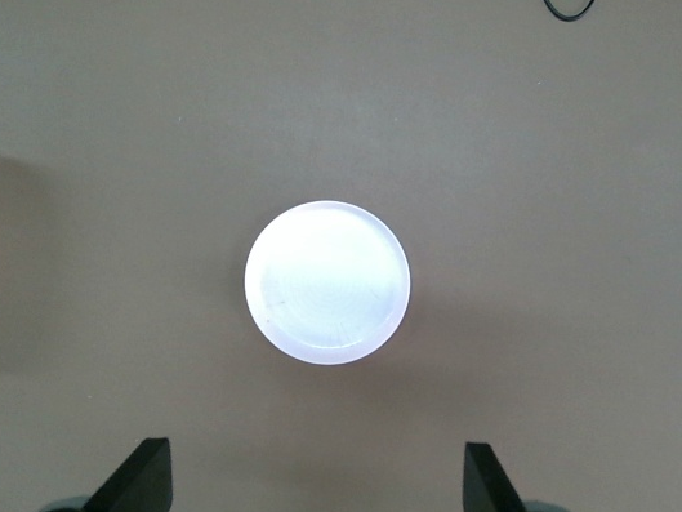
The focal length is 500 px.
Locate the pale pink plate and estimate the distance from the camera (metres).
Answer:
(326, 284), 0.573 metres

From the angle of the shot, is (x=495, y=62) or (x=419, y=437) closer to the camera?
(x=495, y=62)

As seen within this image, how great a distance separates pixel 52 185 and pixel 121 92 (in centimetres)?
13.5

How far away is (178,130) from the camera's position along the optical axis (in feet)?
1.87

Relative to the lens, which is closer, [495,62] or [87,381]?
[495,62]

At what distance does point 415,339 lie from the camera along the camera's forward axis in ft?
1.89

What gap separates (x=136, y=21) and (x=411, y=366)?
0.50 m

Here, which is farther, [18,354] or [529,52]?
[18,354]

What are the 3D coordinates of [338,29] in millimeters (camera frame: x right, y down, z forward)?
(-2, -247, 550)

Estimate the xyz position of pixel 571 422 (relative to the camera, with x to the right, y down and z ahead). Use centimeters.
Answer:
(27.3, 19.7, 57.3)

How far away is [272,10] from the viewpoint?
21.75 inches

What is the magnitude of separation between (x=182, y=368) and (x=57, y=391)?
0.16 meters

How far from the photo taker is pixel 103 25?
0.56m

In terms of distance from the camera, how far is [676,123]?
0.54 m

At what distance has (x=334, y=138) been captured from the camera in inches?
22.10

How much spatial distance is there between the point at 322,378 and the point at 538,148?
0.36 meters

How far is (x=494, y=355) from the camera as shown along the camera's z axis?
1.876 feet

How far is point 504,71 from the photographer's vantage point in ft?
1.78
